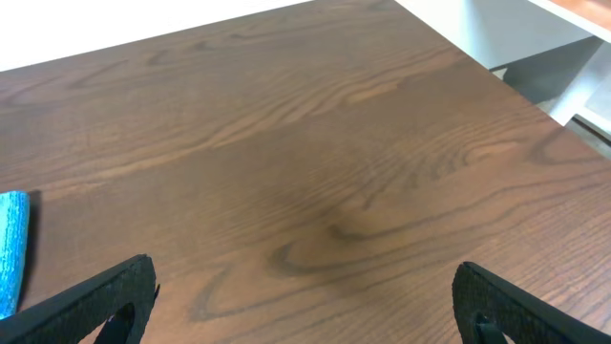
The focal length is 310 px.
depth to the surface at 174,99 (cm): 51.8
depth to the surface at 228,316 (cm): 31.7
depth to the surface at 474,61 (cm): 57.6
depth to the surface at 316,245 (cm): 36.2
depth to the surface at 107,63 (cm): 58.0
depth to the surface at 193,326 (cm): 31.2
